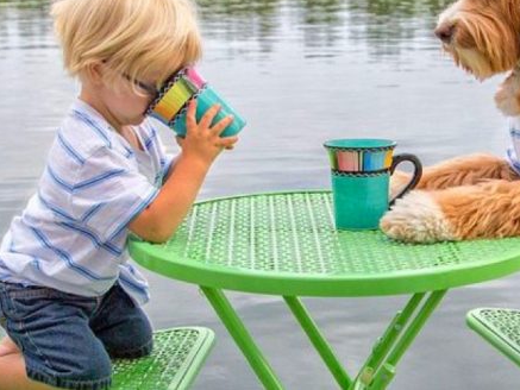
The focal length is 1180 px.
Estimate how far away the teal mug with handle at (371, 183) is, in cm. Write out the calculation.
Endpoints: (330, 169), (422, 169)
Physical span: about 21.3 cm
Apparent span = 422 - 330 = 92 px
Depth = focal length * physical span / apparent span = 1180 * 21.3 / 92 = 273.2 cm
